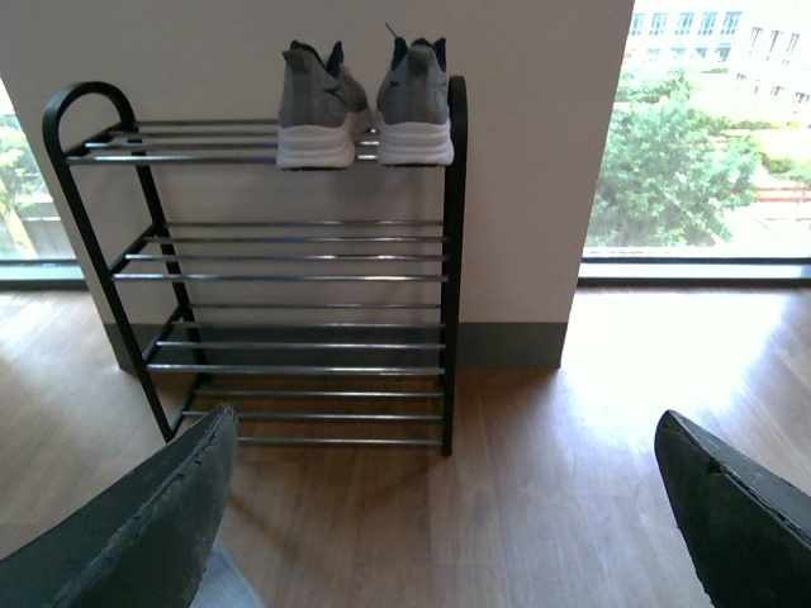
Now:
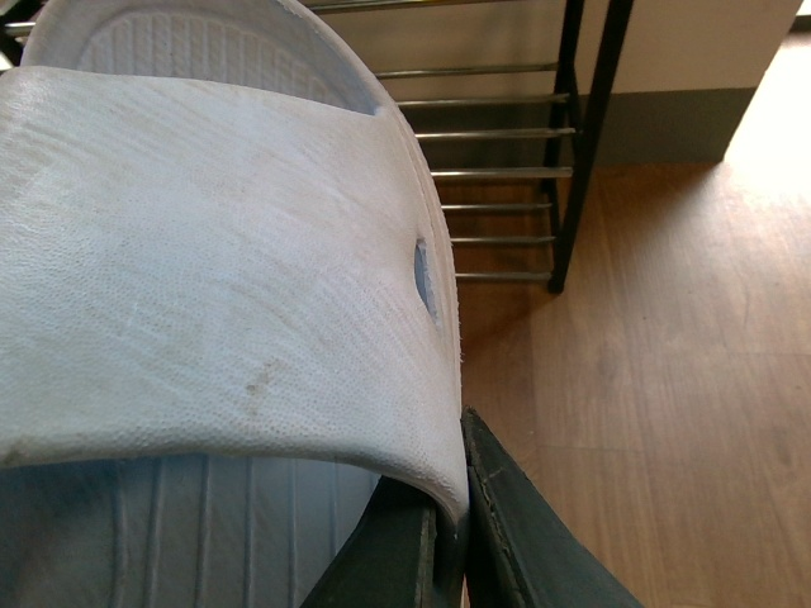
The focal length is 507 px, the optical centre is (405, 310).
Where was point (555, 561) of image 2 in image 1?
on the gripper
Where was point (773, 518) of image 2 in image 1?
out of view
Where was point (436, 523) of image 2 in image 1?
on the gripper
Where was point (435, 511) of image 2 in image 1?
on the gripper
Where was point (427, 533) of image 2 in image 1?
on the gripper
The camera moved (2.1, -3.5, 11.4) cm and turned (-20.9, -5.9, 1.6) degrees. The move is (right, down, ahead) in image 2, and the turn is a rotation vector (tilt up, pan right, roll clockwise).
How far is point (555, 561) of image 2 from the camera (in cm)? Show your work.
Same point in image 1: it moves with the camera, so can't triangulate
Depth: about 6.2 cm
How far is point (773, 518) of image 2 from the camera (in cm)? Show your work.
Same point in image 1: out of view, so can't triangulate
Depth: about 49.3 cm
